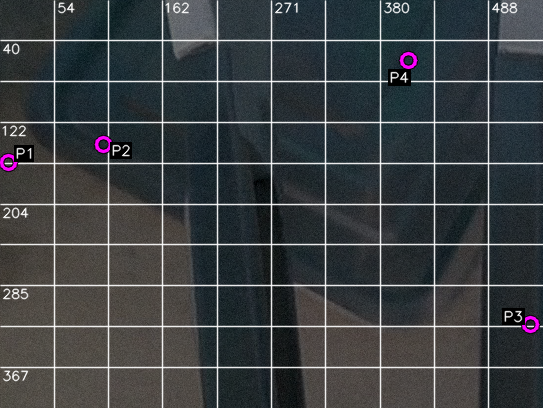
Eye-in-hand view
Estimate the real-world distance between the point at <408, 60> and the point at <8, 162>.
22.7 centimeters.

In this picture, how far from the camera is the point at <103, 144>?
43.6 centimeters.

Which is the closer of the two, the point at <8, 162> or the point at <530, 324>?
The point at <530, 324>.

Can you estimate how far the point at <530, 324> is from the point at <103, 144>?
37.8 centimeters.

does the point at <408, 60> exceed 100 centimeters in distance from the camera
No.

